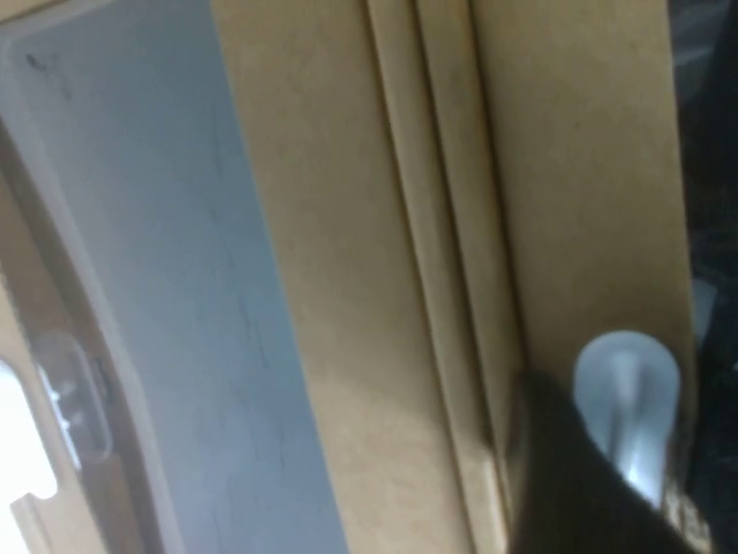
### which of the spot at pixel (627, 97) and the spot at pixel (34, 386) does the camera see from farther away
the spot at pixel (34, 386)

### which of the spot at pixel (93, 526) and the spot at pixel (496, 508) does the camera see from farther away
the spot at pixel (93, 526)

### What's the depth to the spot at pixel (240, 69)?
11.3 cm

